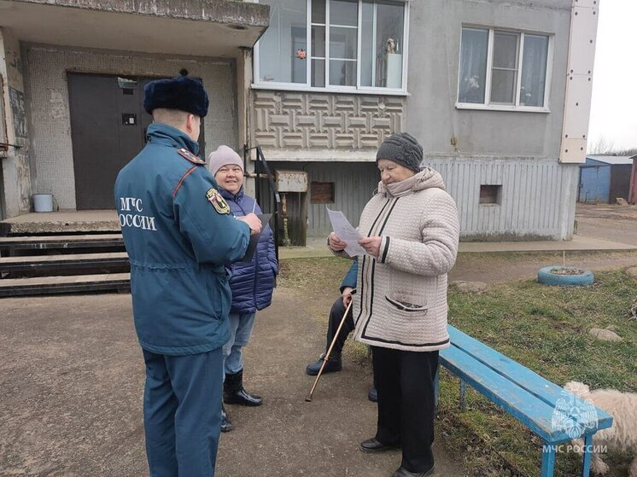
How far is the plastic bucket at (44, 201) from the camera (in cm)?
731.6
